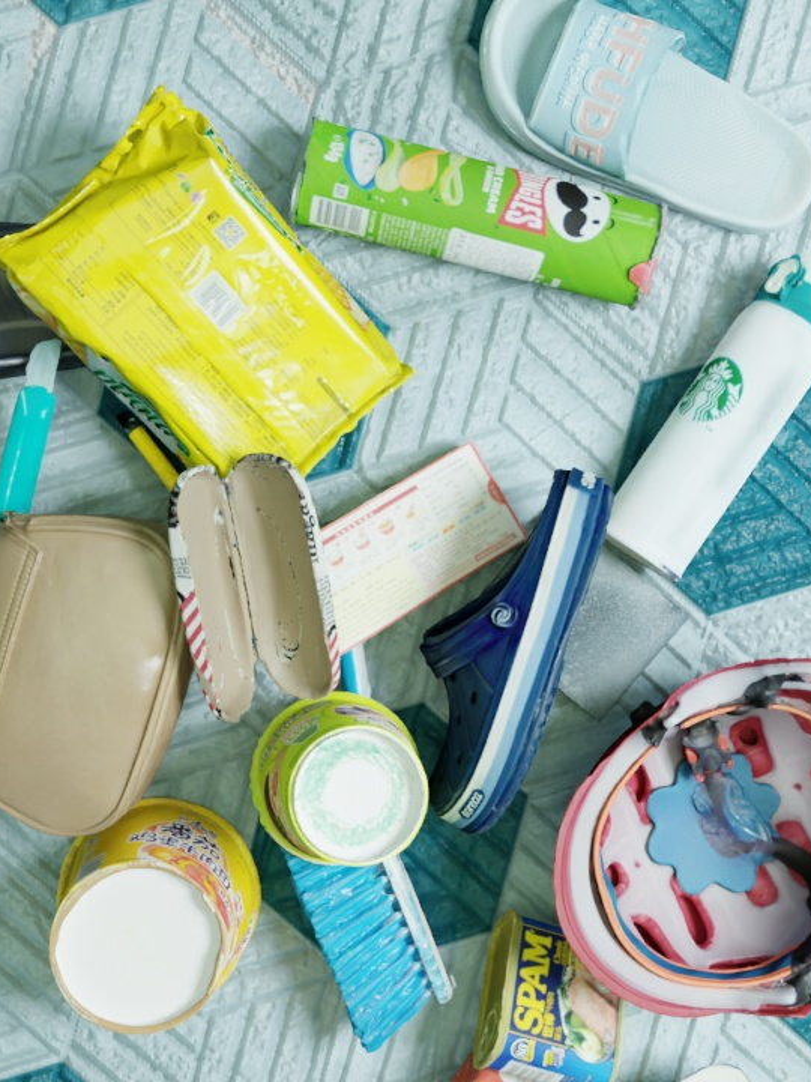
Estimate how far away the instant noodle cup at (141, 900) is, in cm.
88.8
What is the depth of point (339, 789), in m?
0.780
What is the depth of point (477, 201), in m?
0.854
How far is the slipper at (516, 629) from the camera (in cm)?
87.2
